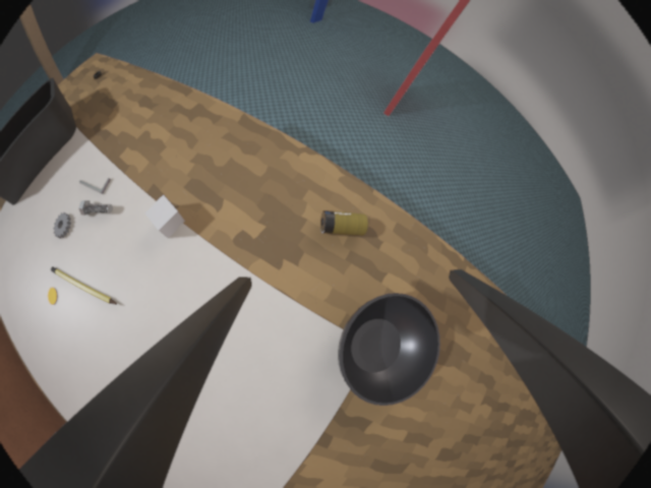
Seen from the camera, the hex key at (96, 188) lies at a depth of 205 mm.
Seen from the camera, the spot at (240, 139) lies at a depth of 283 mm.
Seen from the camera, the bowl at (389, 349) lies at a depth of 252 mm.
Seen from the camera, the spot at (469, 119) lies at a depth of 1867 mm.
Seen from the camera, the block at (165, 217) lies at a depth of 205 mm.
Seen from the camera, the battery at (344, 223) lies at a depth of 258 mm.
